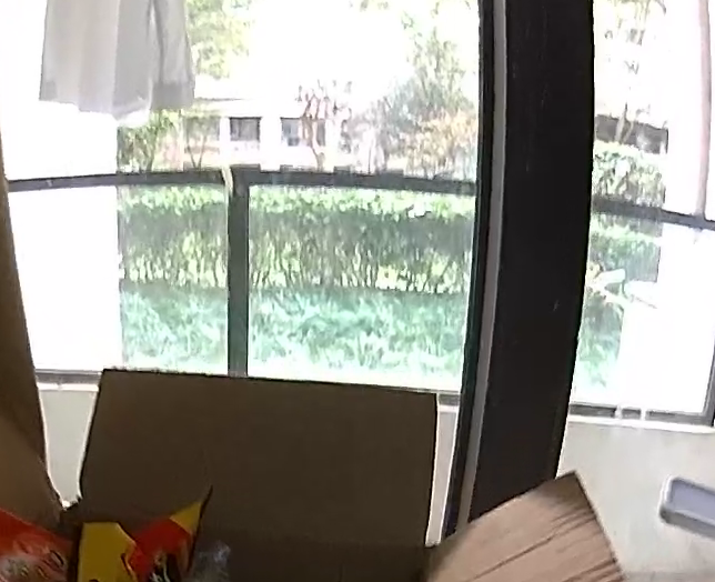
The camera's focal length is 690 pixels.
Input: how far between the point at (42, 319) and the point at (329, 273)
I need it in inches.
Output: 35.2 in
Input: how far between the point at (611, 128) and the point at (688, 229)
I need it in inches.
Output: 15.1 in
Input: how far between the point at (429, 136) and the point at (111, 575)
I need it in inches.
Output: 66.0 in
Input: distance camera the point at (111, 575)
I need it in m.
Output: 0.339 m
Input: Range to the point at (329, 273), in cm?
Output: 193.8 cm
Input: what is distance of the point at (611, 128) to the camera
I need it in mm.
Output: 1944 mm
